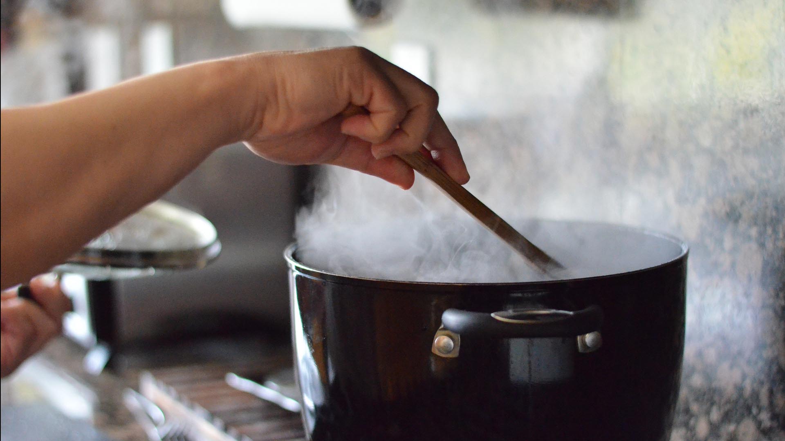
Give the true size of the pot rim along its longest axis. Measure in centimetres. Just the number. 25.0
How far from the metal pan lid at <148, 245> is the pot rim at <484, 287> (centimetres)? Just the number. 41.8
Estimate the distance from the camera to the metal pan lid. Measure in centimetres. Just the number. 100.6
